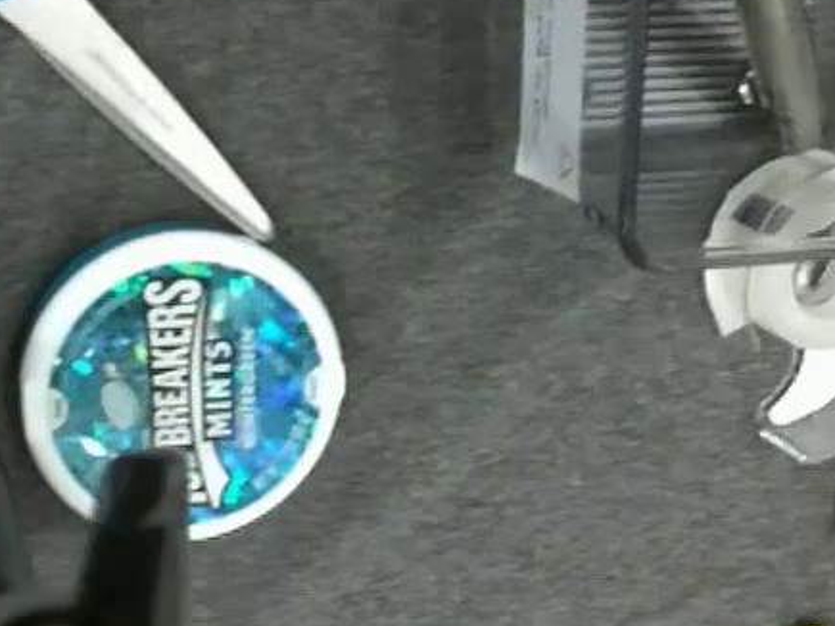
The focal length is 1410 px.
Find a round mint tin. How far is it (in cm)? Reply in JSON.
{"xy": [183, 342], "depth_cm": 33.1}
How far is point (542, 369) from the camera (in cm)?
38.2
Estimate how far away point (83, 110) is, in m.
0.325
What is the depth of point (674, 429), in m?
0.401
